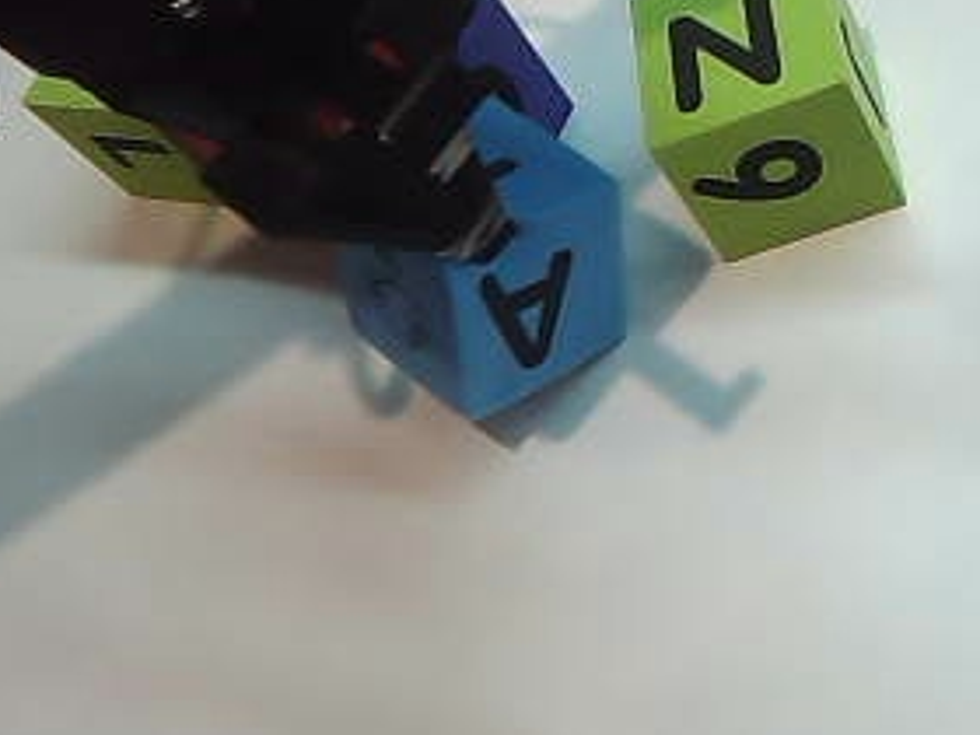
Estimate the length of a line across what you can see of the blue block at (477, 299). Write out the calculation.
Real size ≈ 7.0 cm
Endpoints: (406, 372), (601, 172)
Apparent size = √((601 - 406)² + (372 - 172)²) = 279 px
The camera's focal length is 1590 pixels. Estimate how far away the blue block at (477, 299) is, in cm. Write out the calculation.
Depth = focal length × real size / apparent size = 1590 × 7.0 / 279 = 39.9 cm
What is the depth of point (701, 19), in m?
0.39
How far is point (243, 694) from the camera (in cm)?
40.0
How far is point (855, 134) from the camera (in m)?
0.37
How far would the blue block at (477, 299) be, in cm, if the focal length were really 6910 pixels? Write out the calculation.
Depth = focal length × real size / apparent size = 6910 × 7.0 / 279 = 173.4 cm
